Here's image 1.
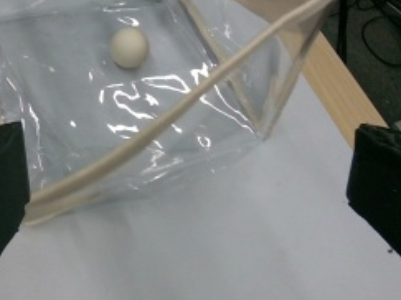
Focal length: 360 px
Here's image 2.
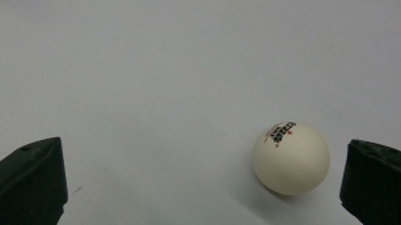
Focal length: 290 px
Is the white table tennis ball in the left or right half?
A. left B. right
B.
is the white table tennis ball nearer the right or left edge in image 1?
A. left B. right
A.
